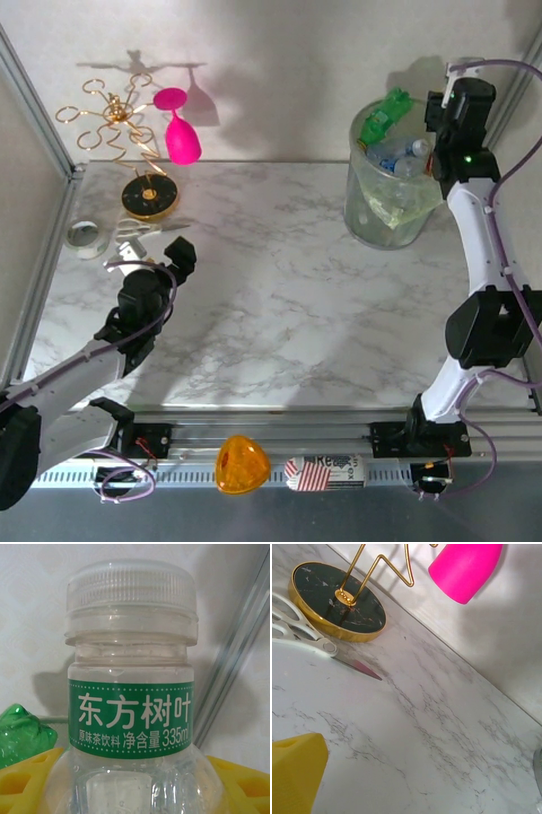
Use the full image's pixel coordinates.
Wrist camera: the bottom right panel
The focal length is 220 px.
(1) Left or right of the claw is the scissors at 295,628?
A: left
B: right
Solution: A
(2) What's the approach-axis offset to the scissors at 295,628 from the fingertips?
A: 90.8 cm
B: 20.6 cm
C: 43.3 cm
Solution: B
